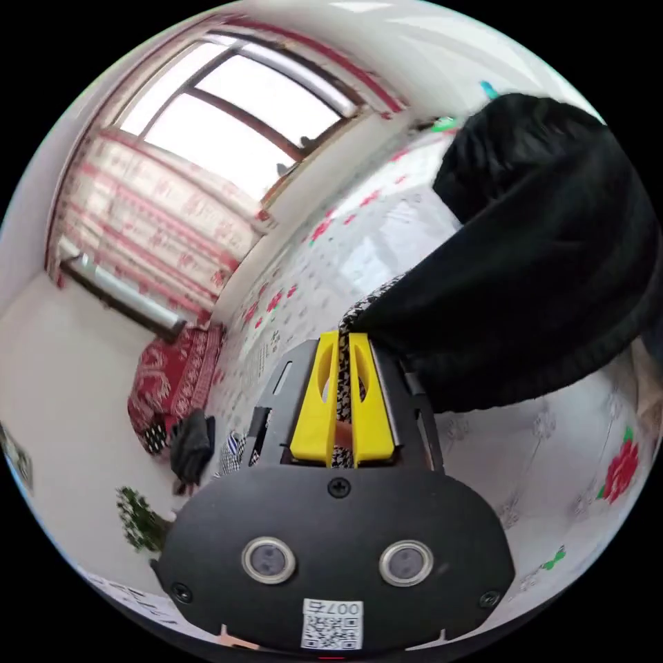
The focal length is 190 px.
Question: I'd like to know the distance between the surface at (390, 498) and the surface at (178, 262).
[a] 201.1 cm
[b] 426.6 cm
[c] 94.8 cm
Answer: [a] 201.1 cm

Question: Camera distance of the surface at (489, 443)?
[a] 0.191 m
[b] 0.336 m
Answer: [a] 0.191 m

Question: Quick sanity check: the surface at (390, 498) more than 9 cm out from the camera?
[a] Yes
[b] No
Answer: [b] No

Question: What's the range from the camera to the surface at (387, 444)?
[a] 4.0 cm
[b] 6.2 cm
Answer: [b] 6.2 cm

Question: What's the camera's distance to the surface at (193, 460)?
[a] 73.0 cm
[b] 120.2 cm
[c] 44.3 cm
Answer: [a] 73.0 cm

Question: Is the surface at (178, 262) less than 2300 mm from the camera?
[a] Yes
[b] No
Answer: [a] Yes

